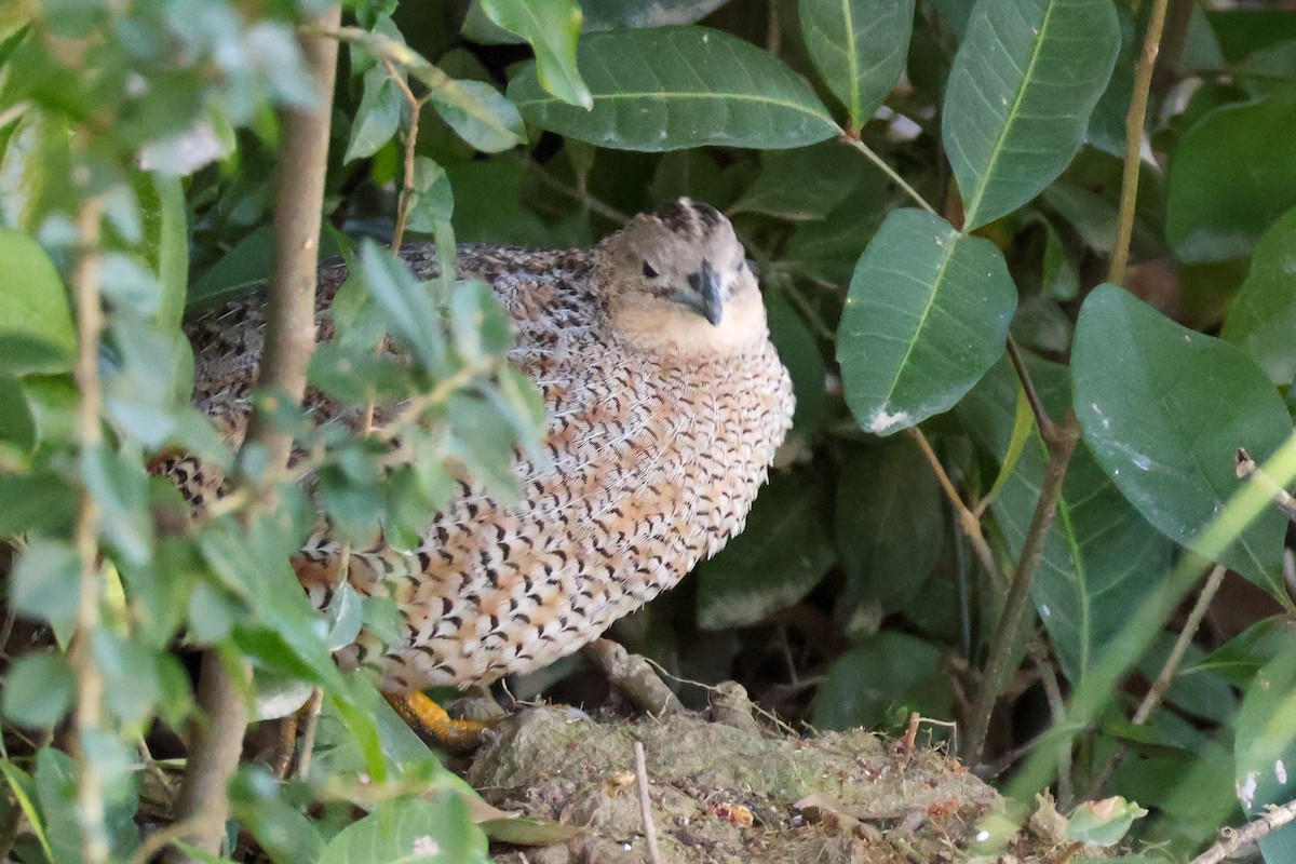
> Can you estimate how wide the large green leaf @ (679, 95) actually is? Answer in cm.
Just about 3.0 centimetres.
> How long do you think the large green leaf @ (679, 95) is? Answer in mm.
Somewhere around 79 millimetres.
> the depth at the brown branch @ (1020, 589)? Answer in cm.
Approximately 58.4 centimetres.
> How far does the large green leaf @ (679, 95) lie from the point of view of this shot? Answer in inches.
Maybe 21.8 inches.
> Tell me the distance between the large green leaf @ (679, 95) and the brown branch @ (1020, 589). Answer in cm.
Approximately 15.6 centimetres.
